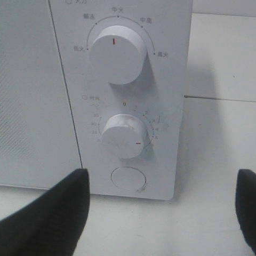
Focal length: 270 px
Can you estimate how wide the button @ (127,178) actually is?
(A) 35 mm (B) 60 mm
(A)
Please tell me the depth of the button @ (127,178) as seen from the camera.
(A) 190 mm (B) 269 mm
(B)
